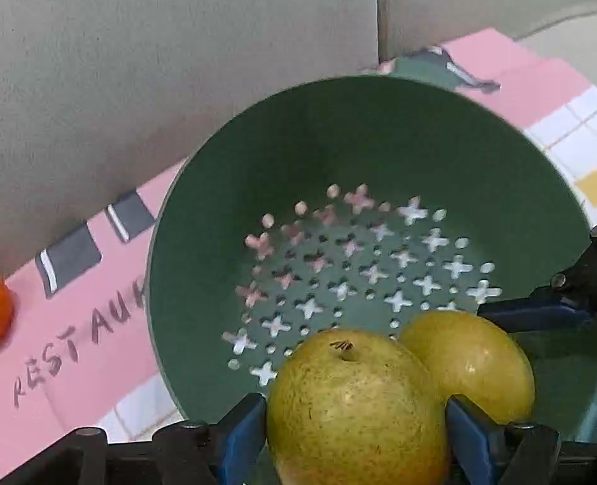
Query: Of pixel [65, 216] and pixel [9, 463], which sits deeper in the scene?
(A) pixel [9, 463]
(B) pixel [65, 216]
Result: B
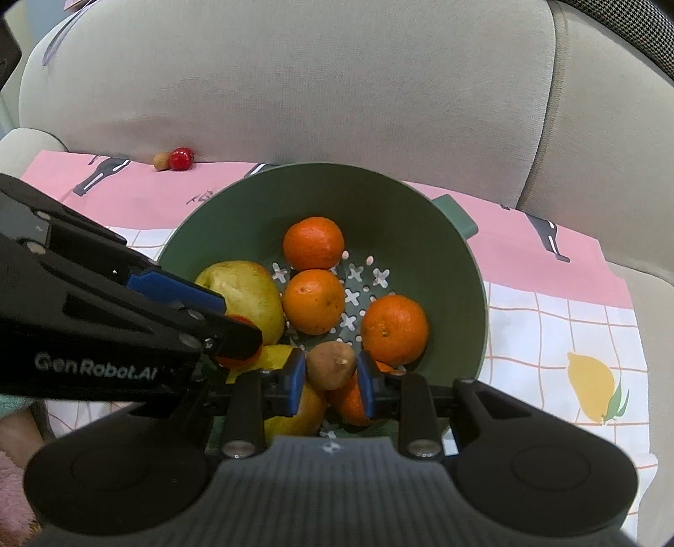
Query: Of pixel [461, 272] and pixel [233, 150], which sits deeper in the scene?
(A) pixel [461, 272]
(B) pixel [233, 150]
Result: B
